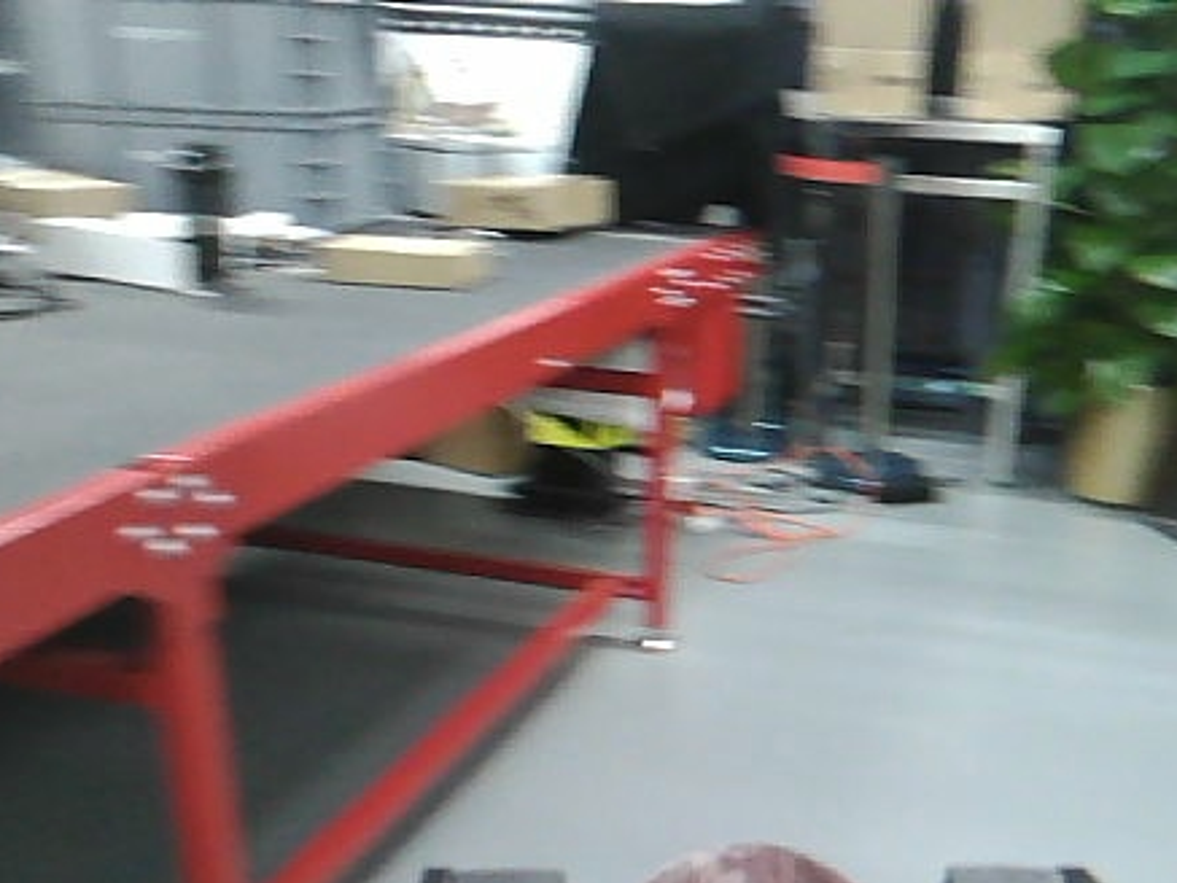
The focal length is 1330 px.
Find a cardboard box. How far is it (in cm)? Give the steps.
Pixel: (510, 203)
Endpoints: (443, 203), (615, 203)
Apparent size = 615 - 443 = 172 px
Actual size ≈ 34.4 cm
Depth = focal length * actual size / apparent size = 1330 * 34.4 / 172 = 266.0 cm
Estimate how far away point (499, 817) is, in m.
2.010
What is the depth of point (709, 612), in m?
2.723
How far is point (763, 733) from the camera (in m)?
2.255
